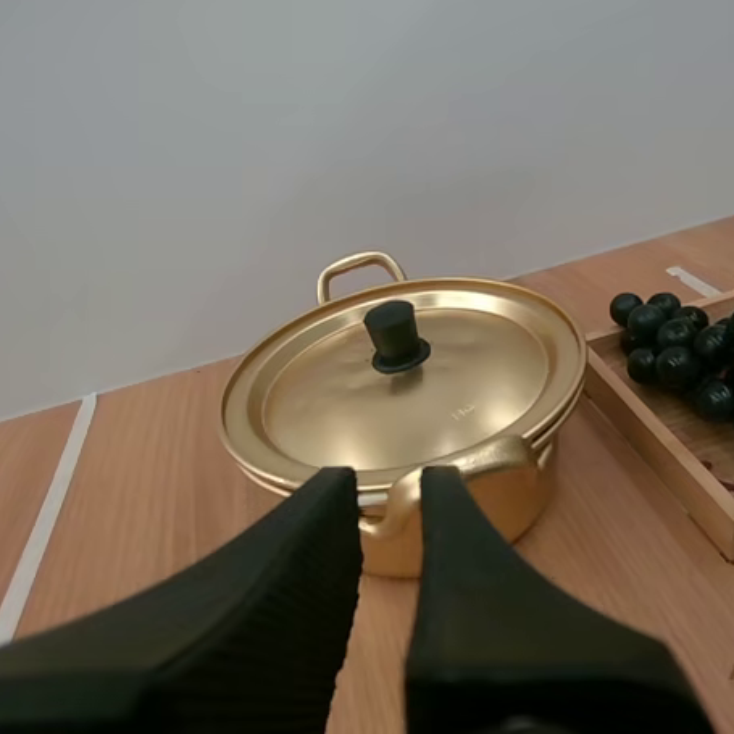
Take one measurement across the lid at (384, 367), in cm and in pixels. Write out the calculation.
Physical size ≈ 16.9 cm
Edges: (221, 421), (561, 310)
Size in pixels = √((561 - 221)² + (421 - 310)²) = 358 px
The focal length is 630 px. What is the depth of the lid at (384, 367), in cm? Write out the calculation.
Distance from the camera = focal length · physical size / size in pixels = 630 · 16.9 / 358 = 29.7 cm
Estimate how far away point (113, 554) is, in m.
0.324
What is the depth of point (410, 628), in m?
0.259
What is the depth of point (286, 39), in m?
0.398
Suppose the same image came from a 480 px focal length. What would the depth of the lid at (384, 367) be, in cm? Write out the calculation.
Distance from the camera = focal length · physical size / size in pixels = 480 · 16.9 / 358 = 22.7 cm
